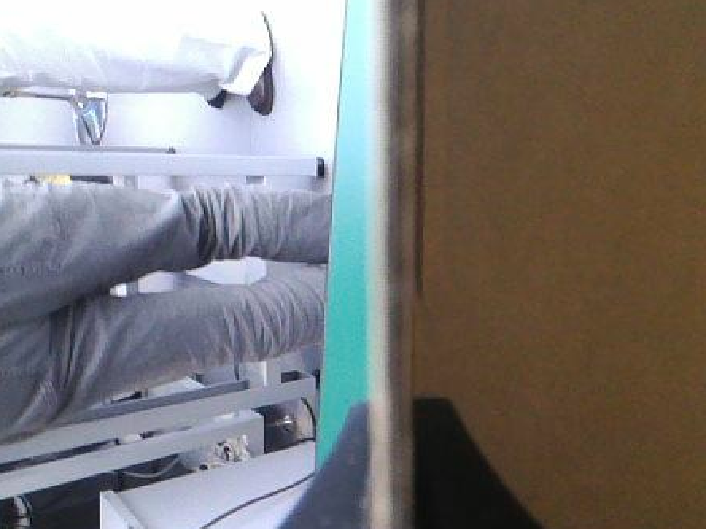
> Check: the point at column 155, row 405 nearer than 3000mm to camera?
yes
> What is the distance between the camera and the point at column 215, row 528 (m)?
1.524
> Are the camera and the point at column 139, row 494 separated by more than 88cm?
yes
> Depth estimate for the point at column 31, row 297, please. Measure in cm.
143.2
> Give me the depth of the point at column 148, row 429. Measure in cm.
176.9
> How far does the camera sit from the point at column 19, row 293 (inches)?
55.8
